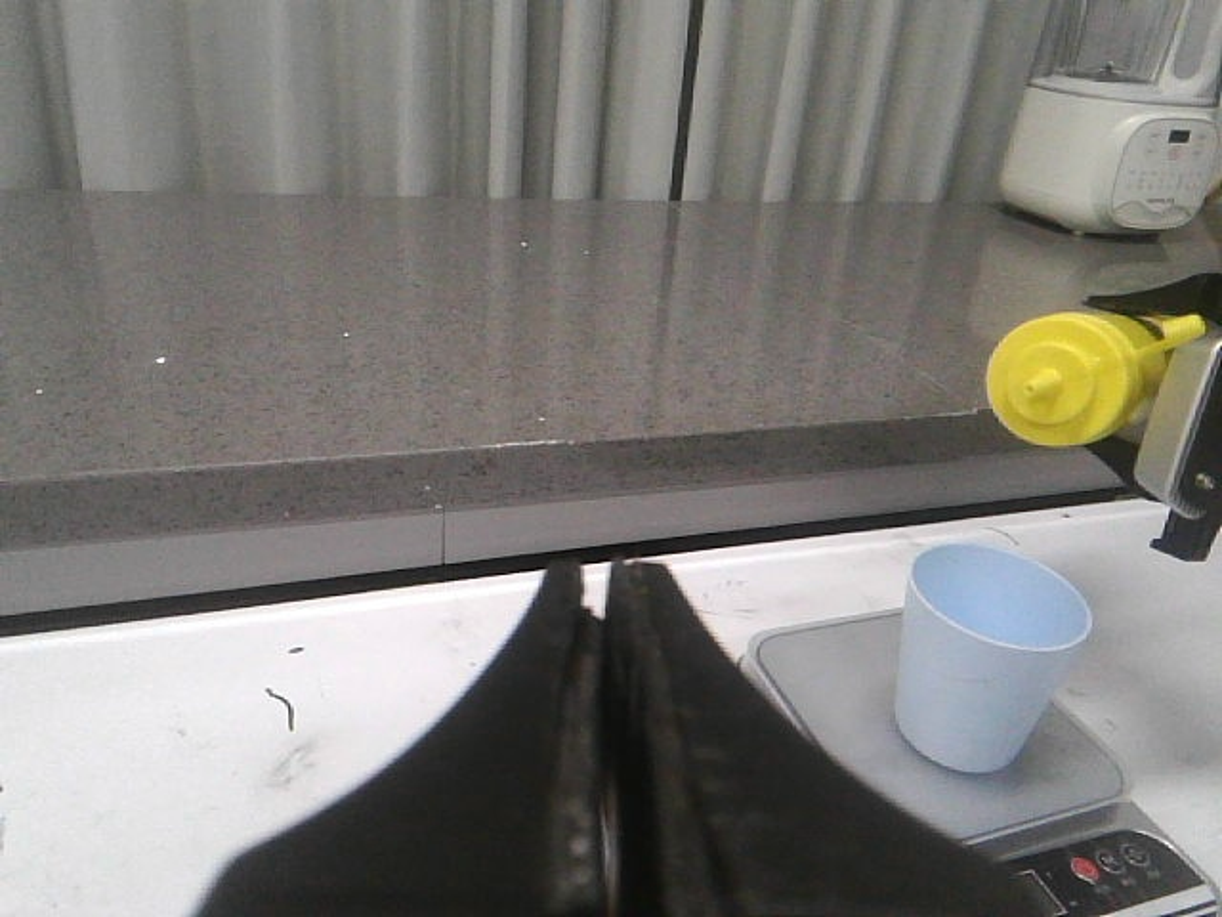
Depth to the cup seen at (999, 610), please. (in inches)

17.3 in

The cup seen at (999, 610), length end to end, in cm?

10.2 cm

